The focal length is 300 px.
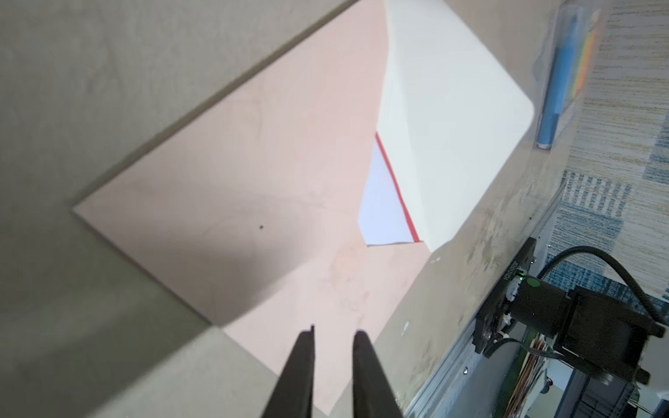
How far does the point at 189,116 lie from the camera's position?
7.4cm

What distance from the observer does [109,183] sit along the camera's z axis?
6.7 cm

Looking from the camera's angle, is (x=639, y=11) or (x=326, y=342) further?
(x=639, y=11)

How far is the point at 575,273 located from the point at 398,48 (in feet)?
2.52

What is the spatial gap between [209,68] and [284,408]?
0.08 m

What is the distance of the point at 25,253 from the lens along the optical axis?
0.203 feet

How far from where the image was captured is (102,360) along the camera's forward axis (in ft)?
0.27

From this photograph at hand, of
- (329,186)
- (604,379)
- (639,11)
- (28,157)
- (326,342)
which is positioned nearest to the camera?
(28,157)

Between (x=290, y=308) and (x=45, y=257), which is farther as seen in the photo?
(x=290, y=308)

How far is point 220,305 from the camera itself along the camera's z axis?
0.329 feet

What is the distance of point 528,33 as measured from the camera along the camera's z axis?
0.21 m

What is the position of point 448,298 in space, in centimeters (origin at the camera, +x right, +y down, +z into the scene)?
(10.2, 7.4, 27.3)

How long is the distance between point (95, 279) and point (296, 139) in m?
0.06

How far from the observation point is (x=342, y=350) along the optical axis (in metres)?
0.17

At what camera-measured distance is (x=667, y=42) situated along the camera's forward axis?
1.418 ft

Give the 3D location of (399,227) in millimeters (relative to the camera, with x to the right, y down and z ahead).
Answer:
(36, 9, 164)

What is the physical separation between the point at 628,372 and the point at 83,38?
1.587ft

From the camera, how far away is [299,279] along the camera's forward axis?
12.2 centimetres

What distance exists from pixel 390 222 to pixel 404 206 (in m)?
0.01

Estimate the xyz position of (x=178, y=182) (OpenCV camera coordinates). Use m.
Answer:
(-0.041, -0.007, 0.077)

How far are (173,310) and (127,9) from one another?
0.07 metres

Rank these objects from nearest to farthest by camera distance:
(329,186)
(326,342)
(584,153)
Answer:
1. (329,186)
2. (326,342)
3. (584,153)

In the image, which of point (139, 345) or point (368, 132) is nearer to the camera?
point (139, 345)
